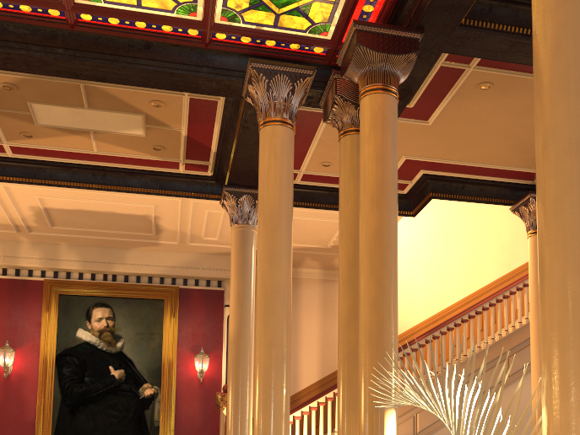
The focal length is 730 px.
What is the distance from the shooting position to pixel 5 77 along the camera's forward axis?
886cm

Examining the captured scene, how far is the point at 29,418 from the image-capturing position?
13.9 meters

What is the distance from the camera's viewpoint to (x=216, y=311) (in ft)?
49.9

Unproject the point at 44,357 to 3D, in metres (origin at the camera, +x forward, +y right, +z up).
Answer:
(14.29, -4.67, -2.68)

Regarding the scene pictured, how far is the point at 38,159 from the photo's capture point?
35.4 feet

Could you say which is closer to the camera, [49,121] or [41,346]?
[49,121]

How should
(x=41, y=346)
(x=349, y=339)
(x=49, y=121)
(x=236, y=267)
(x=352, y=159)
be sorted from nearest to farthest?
(x=349, y=339), (x=352, y=159), (x=49, y=121), (x=236, y=267), (x=41, y=346)

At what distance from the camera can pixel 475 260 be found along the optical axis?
16820 millimetres

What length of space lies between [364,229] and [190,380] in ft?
29.3

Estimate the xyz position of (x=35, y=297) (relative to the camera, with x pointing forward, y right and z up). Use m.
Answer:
(14.72, -4.88, -1.57)

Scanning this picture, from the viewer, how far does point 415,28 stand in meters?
7.14

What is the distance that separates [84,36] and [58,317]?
8.06 m

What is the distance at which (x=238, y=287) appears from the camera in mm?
10384

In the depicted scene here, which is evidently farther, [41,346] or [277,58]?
[41,346]

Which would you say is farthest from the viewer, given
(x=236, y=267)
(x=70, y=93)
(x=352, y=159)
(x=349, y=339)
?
(x=236, y=267)

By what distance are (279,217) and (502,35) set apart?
8.68ft

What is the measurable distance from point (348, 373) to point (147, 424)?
8320mm

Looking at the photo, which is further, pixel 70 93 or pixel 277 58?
pixel 70 93

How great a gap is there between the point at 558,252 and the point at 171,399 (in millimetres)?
13594

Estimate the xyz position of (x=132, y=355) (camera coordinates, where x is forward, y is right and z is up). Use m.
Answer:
(14.61, -3.10, -2.70)

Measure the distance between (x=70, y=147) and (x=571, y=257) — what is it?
9.59 meters

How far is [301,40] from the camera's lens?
7866 mm

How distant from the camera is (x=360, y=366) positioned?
6.31 meters
